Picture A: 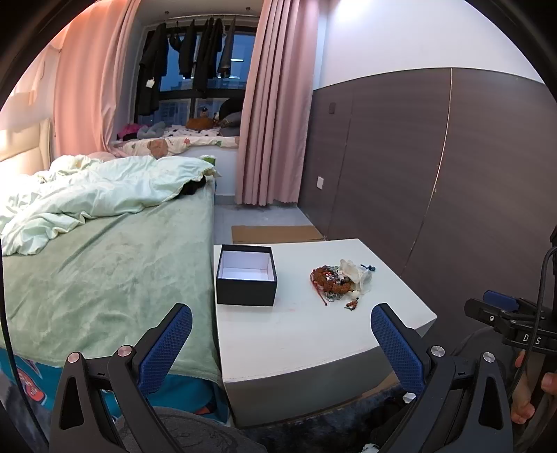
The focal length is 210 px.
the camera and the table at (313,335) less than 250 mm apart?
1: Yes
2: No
2
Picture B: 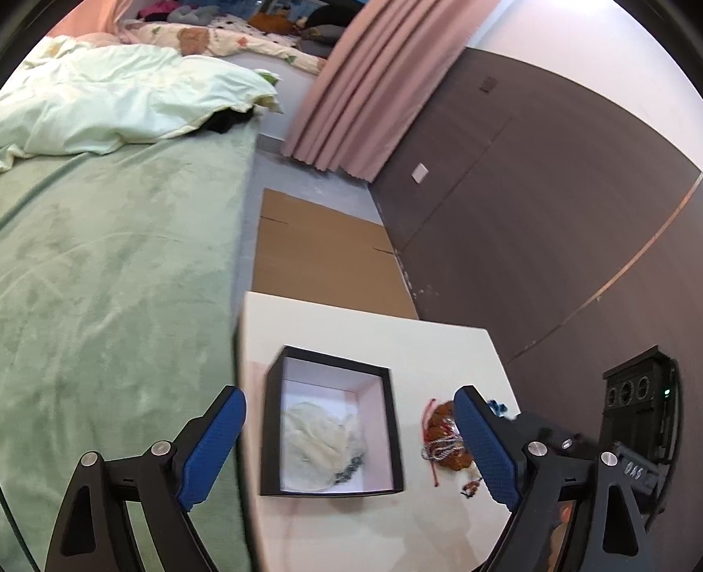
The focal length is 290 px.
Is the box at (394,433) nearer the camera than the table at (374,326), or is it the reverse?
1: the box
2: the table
1
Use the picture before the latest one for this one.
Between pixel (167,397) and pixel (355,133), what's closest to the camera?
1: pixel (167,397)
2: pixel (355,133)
1
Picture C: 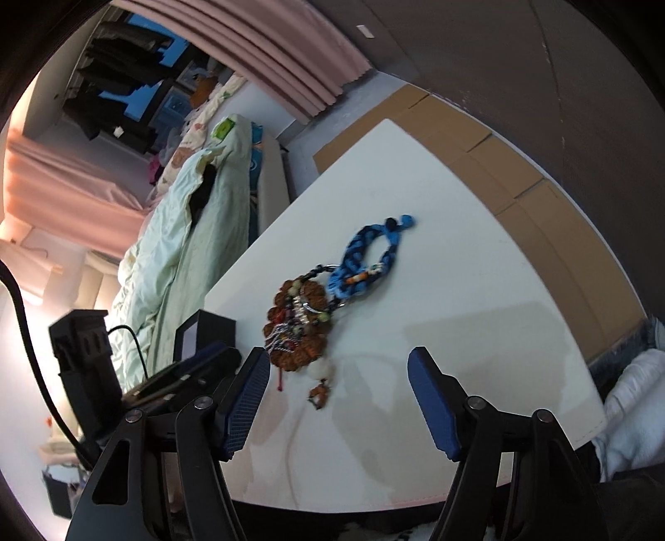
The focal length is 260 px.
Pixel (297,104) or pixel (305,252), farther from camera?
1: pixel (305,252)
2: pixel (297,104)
2
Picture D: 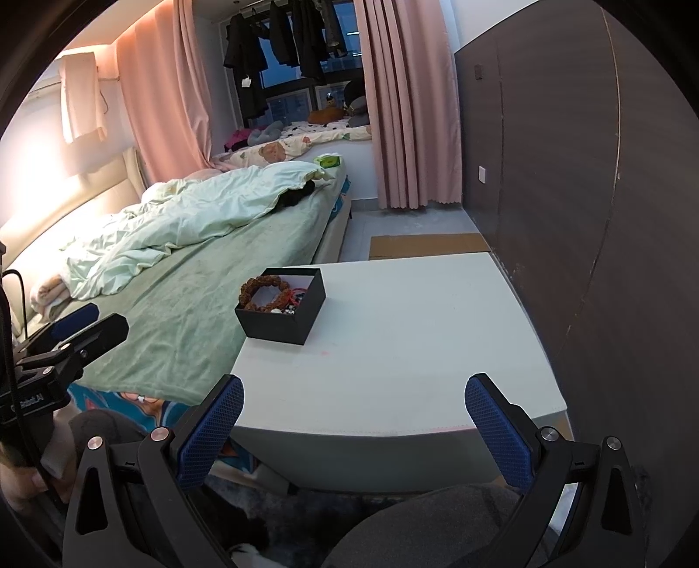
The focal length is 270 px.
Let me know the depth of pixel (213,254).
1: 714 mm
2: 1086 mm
1
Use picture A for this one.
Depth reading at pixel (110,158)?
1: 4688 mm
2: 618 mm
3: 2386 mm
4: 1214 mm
4
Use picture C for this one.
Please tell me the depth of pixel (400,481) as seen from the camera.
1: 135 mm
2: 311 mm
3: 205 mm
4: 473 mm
1
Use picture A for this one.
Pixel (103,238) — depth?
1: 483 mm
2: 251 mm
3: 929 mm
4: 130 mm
1
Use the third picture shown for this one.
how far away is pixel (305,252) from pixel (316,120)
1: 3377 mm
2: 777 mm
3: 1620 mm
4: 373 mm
3
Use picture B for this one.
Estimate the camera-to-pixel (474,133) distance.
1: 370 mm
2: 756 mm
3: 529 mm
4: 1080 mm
4
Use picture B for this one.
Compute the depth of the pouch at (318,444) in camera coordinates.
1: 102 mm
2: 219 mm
2
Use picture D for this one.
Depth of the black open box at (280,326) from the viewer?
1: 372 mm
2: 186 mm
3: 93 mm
1
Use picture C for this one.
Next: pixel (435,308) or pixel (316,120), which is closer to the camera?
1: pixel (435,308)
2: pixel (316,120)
1
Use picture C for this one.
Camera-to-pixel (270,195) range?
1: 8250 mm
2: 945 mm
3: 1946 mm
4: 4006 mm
2
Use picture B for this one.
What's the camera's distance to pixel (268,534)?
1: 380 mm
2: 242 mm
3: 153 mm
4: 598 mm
3
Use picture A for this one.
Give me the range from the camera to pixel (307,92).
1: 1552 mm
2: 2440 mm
1
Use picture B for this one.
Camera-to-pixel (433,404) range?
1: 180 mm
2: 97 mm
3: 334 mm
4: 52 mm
3
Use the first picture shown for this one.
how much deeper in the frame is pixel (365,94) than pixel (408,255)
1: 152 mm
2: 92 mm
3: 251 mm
1
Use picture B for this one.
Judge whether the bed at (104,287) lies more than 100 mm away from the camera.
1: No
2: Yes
2
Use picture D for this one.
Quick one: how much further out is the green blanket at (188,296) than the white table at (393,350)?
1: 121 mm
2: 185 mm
2
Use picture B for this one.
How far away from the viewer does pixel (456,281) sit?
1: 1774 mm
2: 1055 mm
2
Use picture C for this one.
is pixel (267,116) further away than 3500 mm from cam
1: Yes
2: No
2
